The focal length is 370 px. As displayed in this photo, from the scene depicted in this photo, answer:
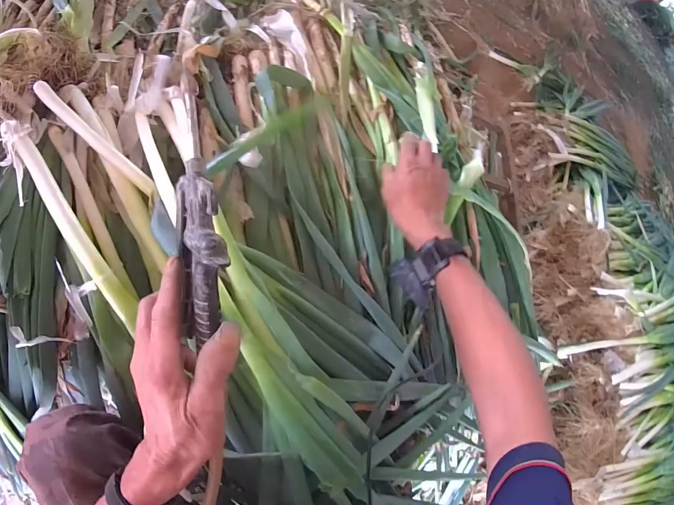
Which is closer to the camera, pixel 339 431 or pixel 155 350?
pixel 155 350

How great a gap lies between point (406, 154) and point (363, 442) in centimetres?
36.5

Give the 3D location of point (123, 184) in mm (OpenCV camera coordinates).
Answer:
(-273, -92, 413)

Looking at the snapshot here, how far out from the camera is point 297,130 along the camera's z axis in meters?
0.57

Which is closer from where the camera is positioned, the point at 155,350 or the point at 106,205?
the point at 155,350

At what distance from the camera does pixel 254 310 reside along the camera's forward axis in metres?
0.41

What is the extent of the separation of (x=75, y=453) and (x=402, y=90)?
2.393ft

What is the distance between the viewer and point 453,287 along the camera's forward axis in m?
0.40

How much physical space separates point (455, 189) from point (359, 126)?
0.20 m

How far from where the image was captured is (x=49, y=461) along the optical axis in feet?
0.72

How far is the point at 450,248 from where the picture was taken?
0.38m

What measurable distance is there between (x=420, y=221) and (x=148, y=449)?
36.6 centimetres

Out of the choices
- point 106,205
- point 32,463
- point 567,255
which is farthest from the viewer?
point 567,255

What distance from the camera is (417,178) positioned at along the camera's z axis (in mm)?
451

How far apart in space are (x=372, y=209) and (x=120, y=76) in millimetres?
465

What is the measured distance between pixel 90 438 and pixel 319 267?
0.37 meters

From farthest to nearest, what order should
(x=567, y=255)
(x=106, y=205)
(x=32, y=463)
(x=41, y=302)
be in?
1. (x=567, y=255)
2. (x=106, y=205)
3. (x=41, y=302)
4. (x=32, y=463)

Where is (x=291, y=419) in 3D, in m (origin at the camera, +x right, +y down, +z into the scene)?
(-0.044, 0.179, 0.363)

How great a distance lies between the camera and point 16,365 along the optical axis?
0.33m

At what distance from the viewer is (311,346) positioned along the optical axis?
46.8 cm

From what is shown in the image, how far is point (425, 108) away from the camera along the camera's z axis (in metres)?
0.59

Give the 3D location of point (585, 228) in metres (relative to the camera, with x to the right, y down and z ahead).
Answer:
(0.875, -0.092, 1.066)
